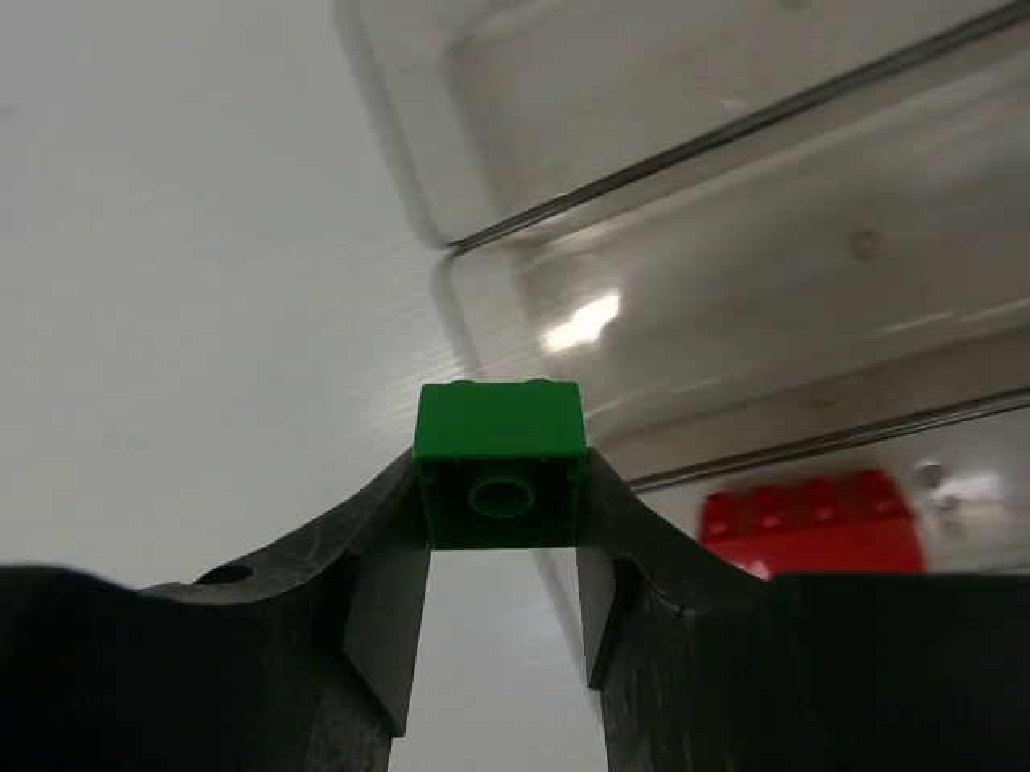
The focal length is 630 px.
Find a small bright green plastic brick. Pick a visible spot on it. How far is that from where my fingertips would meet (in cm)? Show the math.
Where the fingertips would meet: pixel (504, 462), depth ≈ 14.9 cm
Small bright green plastic brick: pixel (499, 454), depth ≈ 12.5 cm
Ahead = object depth - fingertip depth = 12.5 - 14.9 = -2.4 cm
Right of the fingertips ≈ 0.0 cm
Down from the fingertips ≈ -0.5 cm
Distance = √(ahead² + right² + down²) = √((-2.4)² + 0.0² + (-0.5)²) = 2.5 cm
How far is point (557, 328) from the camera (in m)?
0.227
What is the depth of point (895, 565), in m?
0.178
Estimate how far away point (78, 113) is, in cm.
27.1
